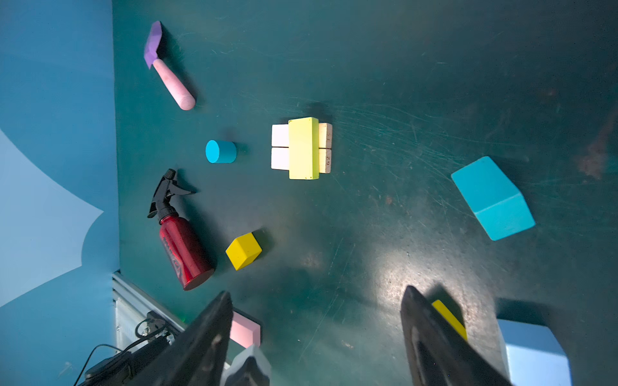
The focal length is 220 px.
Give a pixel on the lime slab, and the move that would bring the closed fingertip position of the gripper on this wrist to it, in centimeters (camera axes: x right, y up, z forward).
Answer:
(303, 148), offset (-0.7, 7.8, 13.2)

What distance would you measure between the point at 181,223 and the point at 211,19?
31.1cm

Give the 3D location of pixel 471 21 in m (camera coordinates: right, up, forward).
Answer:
(0.129, 0.118, 0.175)

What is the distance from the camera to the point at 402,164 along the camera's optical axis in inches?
8.13

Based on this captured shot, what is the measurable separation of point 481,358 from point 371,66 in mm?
218

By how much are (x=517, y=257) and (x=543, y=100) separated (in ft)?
0.364

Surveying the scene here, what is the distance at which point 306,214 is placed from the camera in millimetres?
265

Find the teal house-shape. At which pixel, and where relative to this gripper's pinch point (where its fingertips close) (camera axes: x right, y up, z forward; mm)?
(493, 197), offset (129, 37, 59)

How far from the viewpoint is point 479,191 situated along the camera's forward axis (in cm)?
16.2

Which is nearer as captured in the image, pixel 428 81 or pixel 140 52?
pixel 428 81

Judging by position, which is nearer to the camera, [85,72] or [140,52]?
[140,52]

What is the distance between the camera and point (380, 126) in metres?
0.215

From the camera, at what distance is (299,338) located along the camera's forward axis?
0.918ft

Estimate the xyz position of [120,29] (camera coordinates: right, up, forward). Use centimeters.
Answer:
(-44.5, 31.8, 50.1)

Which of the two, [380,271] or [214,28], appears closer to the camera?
[380,271]

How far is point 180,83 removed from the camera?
1.173 feet

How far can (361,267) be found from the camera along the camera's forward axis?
23.2 centimetres

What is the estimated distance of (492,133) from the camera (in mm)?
172

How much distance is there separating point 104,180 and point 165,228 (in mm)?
347
